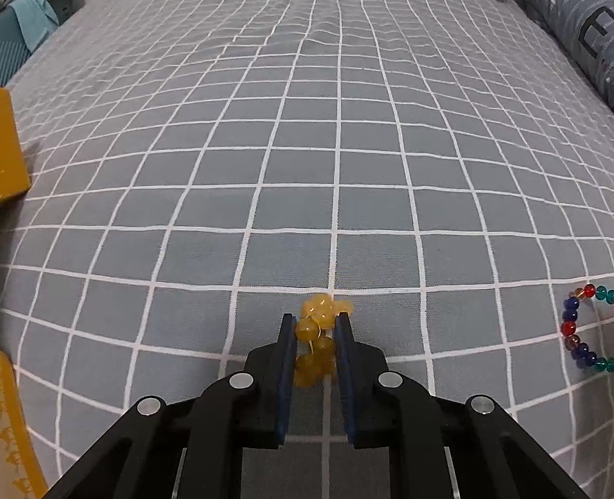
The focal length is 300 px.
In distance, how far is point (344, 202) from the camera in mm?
184

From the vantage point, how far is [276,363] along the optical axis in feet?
0.267

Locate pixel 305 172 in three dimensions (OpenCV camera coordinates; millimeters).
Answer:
(-1, -52, 198)

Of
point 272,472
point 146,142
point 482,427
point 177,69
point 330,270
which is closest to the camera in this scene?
point 482,427

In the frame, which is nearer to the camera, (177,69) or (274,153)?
(274,153)

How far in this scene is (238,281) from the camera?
0.156 metres

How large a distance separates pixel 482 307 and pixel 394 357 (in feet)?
0.199

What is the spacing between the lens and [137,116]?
0.802ft

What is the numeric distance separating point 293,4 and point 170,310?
0.559 m

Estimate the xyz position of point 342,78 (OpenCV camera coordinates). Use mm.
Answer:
(36, -177, 273)

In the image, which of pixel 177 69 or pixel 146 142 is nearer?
pixel 146 142

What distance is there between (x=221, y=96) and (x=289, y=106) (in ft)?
0.233

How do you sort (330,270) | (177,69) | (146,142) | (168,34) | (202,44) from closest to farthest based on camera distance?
1. (330,270)
2. (146,142)
3. (177,69)
4. (202,44)
5. (168,34)

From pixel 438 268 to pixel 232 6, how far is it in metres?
0.595

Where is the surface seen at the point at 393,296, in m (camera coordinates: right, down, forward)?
(0.045, 0.024, 0.151)

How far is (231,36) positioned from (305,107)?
0.234 m

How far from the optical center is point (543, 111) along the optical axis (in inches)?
11.09

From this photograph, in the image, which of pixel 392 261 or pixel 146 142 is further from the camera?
pixel 146 142

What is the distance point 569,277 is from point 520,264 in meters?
0.050

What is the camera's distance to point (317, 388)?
12.7 cm

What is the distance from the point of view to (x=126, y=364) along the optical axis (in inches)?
5.08

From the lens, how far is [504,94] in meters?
0.292

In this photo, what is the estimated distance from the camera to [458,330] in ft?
0.459
